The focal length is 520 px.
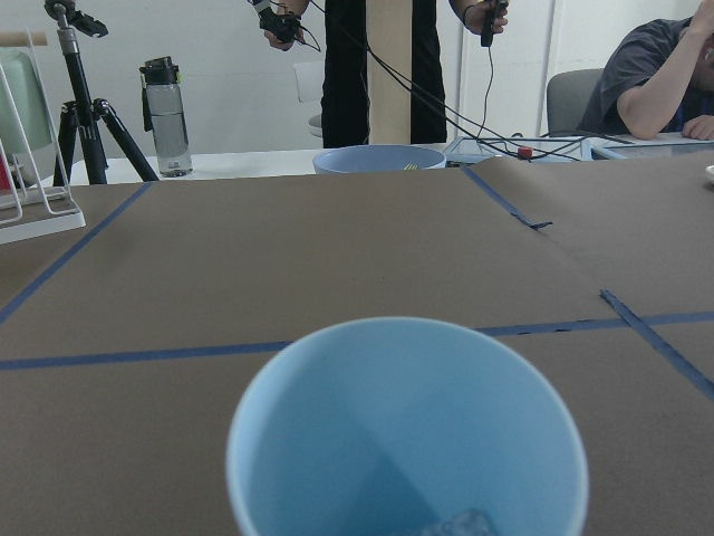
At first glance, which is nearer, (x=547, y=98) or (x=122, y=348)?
(x=122, y=348)

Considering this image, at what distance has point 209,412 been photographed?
0.253 m

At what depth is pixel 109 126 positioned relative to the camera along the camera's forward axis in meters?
0.794

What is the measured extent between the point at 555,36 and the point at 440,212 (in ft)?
7.485

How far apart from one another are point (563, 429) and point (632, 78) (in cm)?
147.2

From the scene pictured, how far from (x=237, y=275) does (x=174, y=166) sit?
2.581 feet

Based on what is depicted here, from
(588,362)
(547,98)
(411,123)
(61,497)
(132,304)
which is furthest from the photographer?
(547,98)

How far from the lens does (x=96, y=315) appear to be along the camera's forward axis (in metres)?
0.345

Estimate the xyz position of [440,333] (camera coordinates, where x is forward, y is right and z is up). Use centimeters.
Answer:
(16.9, 2.7, -2.0)

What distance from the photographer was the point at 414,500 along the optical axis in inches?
7.21

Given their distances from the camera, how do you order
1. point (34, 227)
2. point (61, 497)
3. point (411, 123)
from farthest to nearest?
point (411, 123)
point (34, 227)
point (61, 497)

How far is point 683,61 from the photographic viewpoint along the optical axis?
1.226 m

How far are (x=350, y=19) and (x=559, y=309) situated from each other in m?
1.053

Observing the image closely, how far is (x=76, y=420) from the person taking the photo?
0.250 meters

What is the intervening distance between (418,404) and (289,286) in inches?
8.39

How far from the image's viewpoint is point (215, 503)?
204mm

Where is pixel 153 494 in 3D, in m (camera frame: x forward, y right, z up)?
(0.209, -0.082, -0.090)

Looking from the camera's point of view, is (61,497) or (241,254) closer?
(61,497)

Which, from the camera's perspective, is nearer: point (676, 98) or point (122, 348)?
point (122, 348)

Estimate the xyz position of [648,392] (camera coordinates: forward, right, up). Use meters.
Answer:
(0.255, 0.144, -0.060)

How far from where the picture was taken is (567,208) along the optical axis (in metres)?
0.517

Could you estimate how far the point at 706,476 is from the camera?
0.207 metres

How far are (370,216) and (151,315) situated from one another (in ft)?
0.786
